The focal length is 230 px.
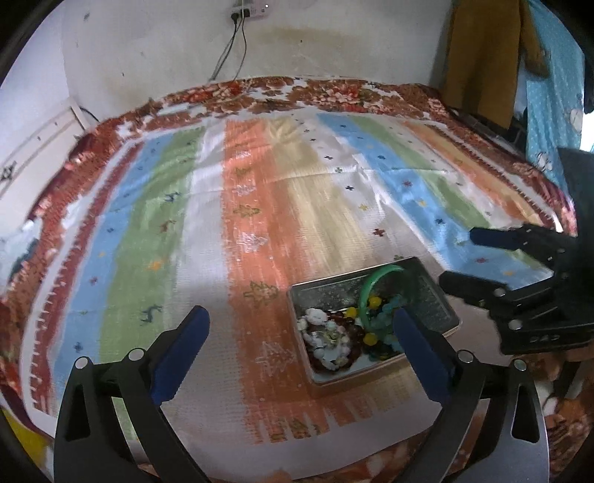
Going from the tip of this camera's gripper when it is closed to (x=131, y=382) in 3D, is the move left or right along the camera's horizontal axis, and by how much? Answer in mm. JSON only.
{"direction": "left", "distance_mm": 55}

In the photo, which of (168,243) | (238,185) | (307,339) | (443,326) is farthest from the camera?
(238,185)

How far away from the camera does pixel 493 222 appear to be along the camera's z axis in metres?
0.378

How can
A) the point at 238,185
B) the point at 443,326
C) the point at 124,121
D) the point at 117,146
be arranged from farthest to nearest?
the point at 124,121
the point at 117,146
the point at 238,185
the point at 443,326

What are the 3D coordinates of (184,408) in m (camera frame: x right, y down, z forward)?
(-0.112, 0.157, 0.156)

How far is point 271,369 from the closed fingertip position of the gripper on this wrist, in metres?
0.113

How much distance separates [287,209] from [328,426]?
308mm

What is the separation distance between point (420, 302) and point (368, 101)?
0.986 m

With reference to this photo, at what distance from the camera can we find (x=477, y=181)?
0.503m

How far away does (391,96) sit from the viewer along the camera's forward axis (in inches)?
35.32

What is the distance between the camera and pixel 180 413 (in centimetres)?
15.2

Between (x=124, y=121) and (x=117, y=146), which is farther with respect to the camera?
(x=124, y=121)

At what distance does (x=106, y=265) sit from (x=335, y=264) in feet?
1.181

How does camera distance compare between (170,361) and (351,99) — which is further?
(351,99)

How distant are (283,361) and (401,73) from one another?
1.464 metres

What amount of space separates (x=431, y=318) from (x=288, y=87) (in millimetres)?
1023

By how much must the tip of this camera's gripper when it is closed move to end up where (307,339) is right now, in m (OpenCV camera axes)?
(0.007, 0.058, 0.081)

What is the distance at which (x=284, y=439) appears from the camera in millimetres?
141

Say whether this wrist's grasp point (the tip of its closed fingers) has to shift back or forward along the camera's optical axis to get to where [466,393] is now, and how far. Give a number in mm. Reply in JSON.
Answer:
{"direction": "back", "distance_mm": 86}

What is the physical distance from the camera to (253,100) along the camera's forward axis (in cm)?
77.2

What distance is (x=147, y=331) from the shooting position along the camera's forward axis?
20.9 centimetres

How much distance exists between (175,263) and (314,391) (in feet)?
0.786

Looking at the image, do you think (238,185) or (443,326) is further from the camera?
(238,185)

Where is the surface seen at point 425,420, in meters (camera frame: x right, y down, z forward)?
(0.120, 0.169, 0.146)

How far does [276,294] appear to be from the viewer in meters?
0.262

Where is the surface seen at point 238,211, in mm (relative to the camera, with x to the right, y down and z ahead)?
(-101, -54, 358)

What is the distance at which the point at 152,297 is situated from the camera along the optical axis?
23.9 cm
